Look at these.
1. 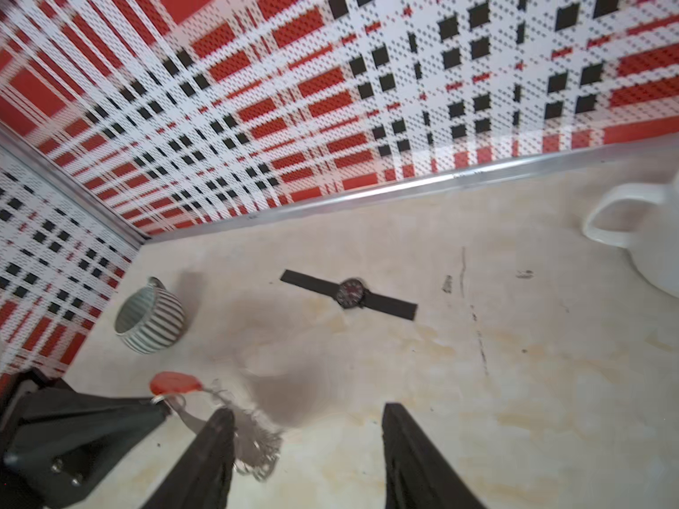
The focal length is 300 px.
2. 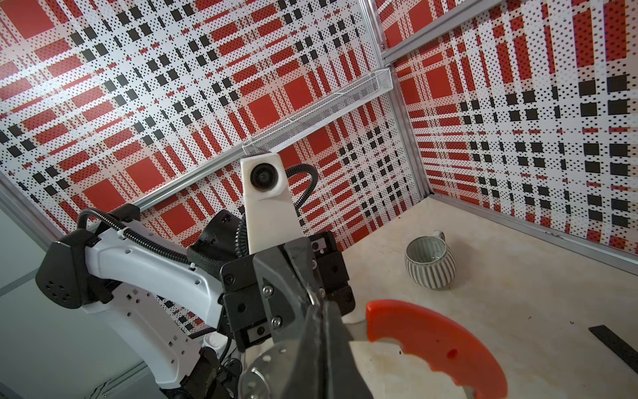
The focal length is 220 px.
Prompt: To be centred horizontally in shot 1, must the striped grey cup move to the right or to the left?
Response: right

